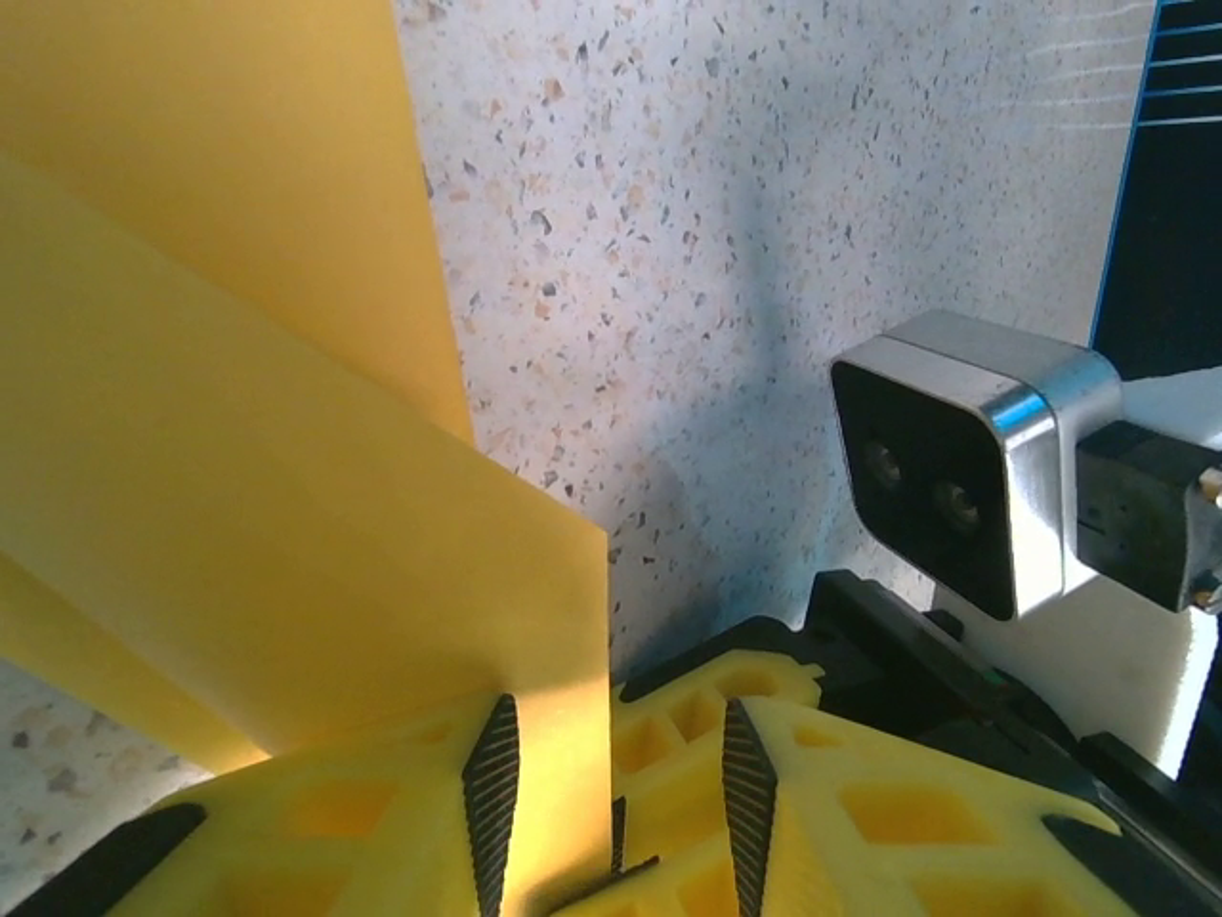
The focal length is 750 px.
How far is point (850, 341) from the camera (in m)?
0.210
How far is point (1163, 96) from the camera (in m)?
0.484
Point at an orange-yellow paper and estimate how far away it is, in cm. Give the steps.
Pixel: (316, 562)
Edge pixels: (183, 689), (385, 390)
Apparent span = √((385 - 183)² + (689 - 390)²) = 361 px
Actual span ≈ 3.9 cm
Distance from the camera = focal length · actual span / apparent span = 750 · 3.9 / 361 = 8.1 cm
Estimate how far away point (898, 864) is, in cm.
5.7
